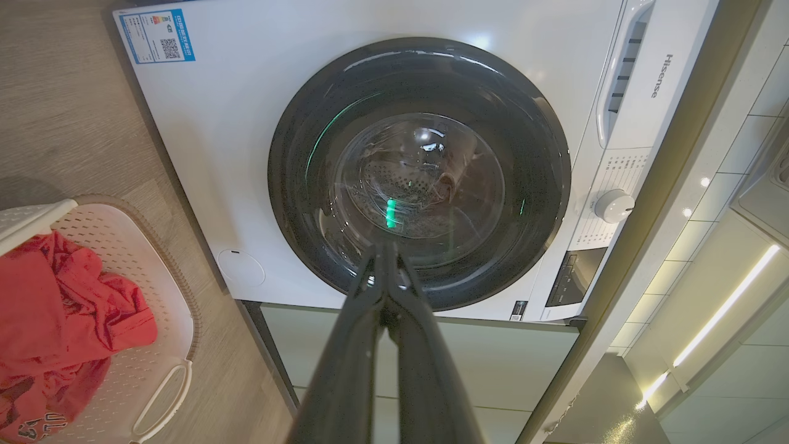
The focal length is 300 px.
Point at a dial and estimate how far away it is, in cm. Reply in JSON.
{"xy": [614, 205], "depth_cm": 45.7}
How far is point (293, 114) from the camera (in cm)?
43.0
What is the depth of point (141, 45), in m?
0.44
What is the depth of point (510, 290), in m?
0.59
